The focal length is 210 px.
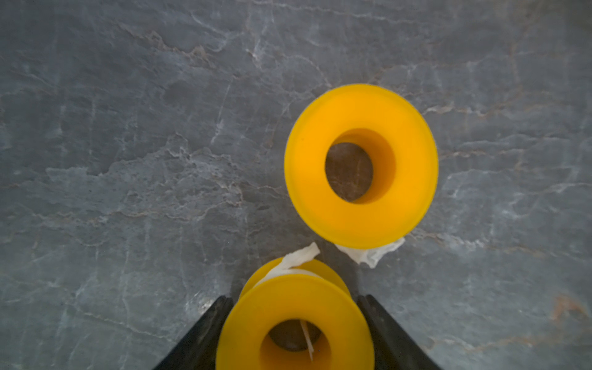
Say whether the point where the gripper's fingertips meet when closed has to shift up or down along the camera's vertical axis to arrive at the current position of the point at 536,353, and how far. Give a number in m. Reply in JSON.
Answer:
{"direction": "down", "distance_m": 0.026}

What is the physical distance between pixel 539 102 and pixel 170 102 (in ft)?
0.60

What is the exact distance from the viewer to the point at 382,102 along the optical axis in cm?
7.9

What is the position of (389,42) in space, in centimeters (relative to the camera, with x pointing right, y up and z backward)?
(4.8, 6.8, -10.3)

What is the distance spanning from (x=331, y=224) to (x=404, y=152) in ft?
0.12

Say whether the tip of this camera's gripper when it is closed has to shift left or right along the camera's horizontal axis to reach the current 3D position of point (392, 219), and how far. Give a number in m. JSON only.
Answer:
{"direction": "right", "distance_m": 0.037}

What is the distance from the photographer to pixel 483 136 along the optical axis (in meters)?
0.10

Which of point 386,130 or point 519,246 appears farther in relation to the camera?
point 519,246

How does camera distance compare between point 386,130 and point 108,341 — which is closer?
point 386,130

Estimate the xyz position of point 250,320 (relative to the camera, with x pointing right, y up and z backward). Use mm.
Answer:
(-16, -45, -75)

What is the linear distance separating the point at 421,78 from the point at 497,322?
0.12 metres

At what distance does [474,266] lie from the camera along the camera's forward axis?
0.10 meters

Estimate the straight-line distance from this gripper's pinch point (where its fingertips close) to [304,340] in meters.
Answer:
0.02

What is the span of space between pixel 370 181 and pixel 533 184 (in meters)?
0.08

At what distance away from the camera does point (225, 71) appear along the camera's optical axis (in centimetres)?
10.3

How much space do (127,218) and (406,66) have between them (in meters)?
0.15

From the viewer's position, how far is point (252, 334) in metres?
0.07

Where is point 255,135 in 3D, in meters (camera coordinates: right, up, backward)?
(-0.019, 0.024, -0.102)

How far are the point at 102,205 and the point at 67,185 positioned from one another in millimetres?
19

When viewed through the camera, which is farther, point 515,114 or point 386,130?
point 515,114

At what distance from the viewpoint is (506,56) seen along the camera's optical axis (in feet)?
0.34

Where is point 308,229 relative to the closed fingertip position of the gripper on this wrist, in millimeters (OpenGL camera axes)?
(7, 31, -6)

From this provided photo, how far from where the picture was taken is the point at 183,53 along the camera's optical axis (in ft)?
0.34

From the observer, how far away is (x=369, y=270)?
0.333ft

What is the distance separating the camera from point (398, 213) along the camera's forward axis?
7.8cm
